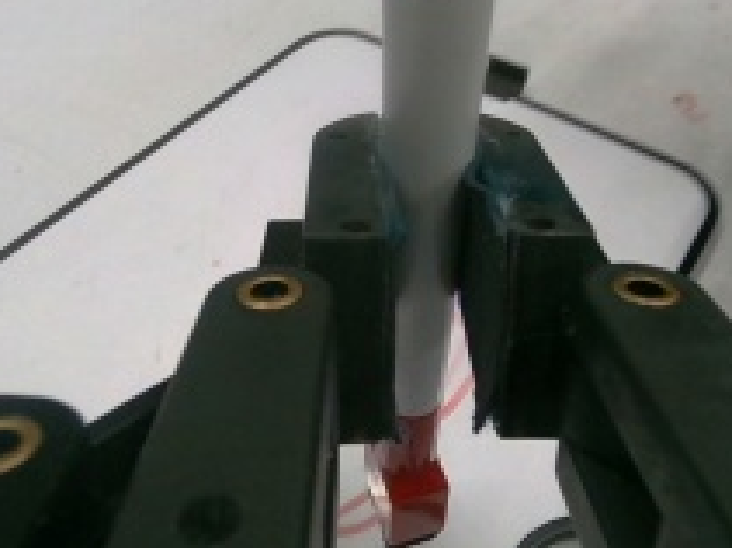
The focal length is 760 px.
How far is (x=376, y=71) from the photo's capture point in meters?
0.273

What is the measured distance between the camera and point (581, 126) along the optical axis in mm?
251

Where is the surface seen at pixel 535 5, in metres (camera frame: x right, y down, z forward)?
(0.072, -0.114, 0.310)

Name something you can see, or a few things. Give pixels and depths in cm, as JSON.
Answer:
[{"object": "white marker", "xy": [438, 109], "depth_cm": 8.8}]

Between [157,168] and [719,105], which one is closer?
[157,168]

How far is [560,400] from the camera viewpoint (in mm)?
88

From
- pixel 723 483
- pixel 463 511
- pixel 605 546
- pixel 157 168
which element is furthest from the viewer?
pixel 157 168

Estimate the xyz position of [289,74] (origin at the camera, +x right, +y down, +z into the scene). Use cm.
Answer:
(-2.8, -7.3, 27.1)

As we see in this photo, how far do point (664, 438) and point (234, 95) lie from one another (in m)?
0.228

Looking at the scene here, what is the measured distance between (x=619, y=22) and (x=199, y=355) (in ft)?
0.934

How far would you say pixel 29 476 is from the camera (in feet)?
0.190

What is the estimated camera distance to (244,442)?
0.191 ft

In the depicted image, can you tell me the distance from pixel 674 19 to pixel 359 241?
0.279 m

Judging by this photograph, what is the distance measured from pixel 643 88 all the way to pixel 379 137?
0.689ft

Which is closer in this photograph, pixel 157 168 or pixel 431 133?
pixel 431 133

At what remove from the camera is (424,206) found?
95mm

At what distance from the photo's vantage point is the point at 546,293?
0.271 ft

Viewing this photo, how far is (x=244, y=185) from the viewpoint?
233 mm
